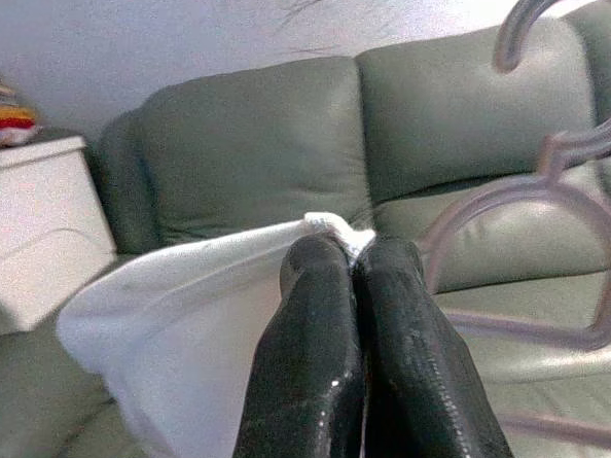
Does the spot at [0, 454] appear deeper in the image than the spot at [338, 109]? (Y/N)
N
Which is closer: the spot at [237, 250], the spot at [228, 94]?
The spot at [237, 250]
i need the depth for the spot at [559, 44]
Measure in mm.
Approx. 903 millimetres
